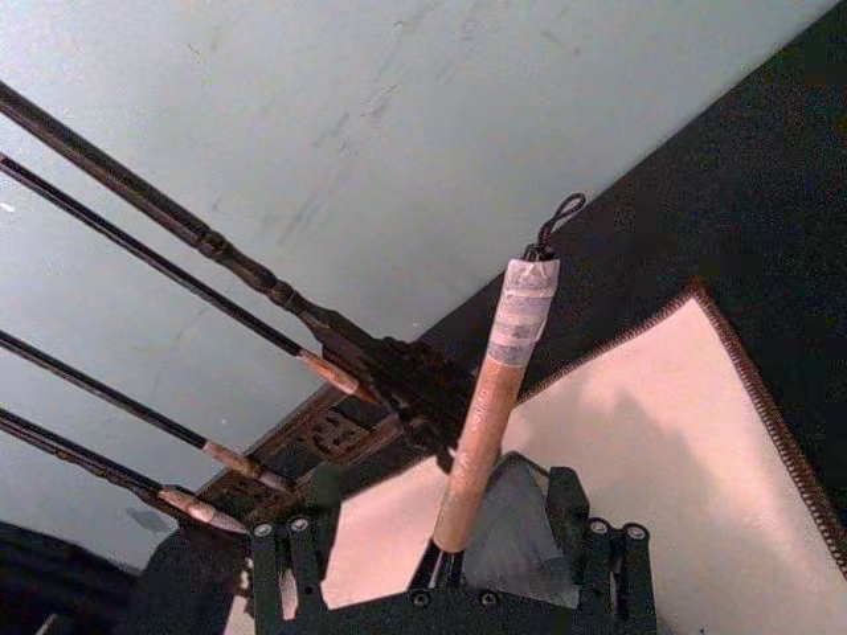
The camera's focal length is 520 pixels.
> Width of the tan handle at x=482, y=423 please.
0.5 inches.
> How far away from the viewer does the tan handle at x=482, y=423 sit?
6.6 inches.
